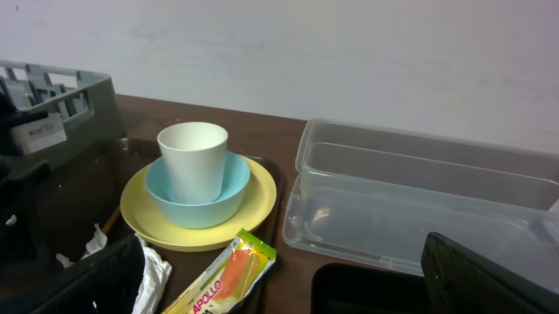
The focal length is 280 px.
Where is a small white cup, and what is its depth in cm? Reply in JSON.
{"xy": [193, 140], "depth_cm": 34.4}
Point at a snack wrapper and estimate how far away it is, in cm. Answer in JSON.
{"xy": [224, 284], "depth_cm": 24.7}
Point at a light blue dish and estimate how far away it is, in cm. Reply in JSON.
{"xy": [198, 216], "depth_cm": 30.1}
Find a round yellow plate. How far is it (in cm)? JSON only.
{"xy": [175, 238], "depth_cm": 30.1}
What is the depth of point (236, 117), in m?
0.59
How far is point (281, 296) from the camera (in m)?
0.26
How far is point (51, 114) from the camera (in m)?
0.23
